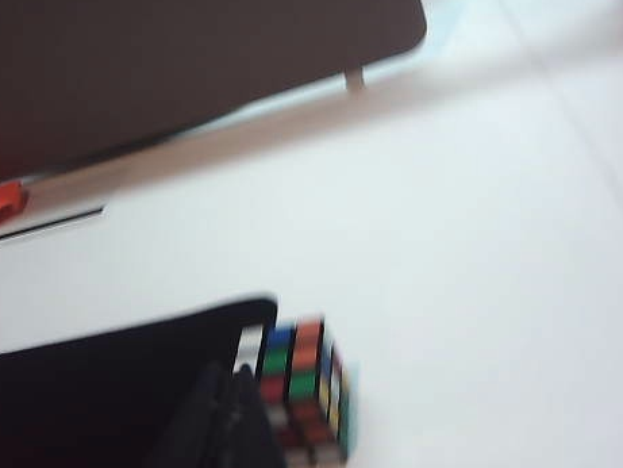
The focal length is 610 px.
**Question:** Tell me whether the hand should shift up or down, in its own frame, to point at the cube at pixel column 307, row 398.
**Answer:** For pointing at the cube at pixel column 307, row 398, the required vertical shift in the gripper's own frame is down.

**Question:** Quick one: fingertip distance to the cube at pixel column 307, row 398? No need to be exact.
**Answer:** From the fingertips, the distance to the cube at pixel column 307, row 398 comes to 10 in.

